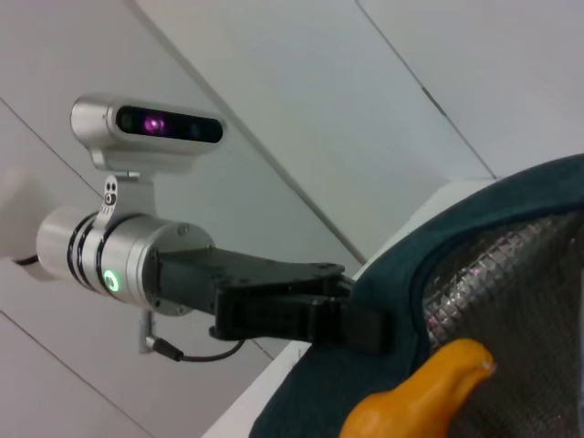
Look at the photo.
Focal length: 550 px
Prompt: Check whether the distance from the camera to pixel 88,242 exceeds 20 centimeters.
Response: Yes.

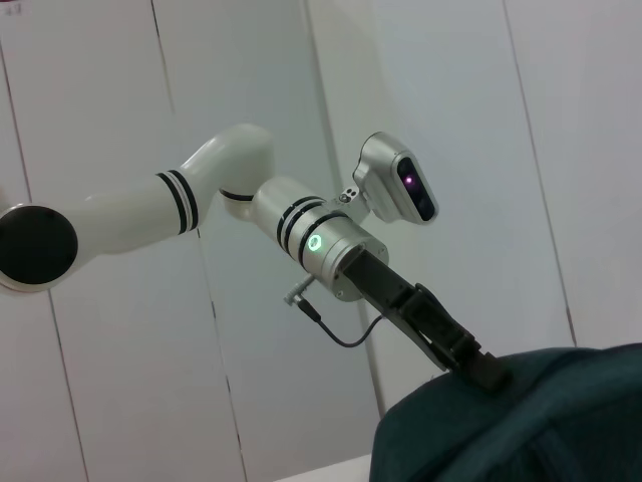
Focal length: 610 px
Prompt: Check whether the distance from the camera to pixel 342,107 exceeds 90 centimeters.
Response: Yes.

